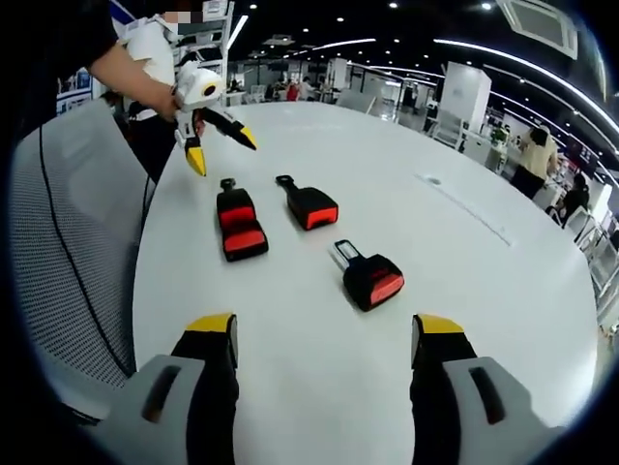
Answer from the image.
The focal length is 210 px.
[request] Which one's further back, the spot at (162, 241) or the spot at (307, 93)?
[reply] The spot at (307, 93).
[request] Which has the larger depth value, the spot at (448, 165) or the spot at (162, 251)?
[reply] The spot at (448, 165).
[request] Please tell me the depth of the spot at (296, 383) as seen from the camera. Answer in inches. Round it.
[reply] Roughly 5 inches.
